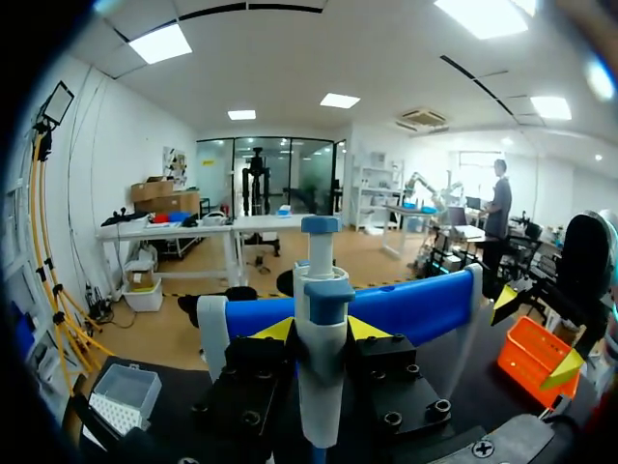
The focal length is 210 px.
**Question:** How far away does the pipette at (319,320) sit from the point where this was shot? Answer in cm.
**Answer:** 8.1 cm

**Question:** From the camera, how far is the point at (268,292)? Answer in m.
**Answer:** 2.029 m

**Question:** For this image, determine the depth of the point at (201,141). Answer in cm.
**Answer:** 460.8 cm

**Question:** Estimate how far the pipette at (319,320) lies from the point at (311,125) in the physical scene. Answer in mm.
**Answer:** 5623 mm

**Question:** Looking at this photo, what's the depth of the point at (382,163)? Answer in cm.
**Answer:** 438.9 cm

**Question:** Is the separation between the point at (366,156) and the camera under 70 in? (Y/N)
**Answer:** N

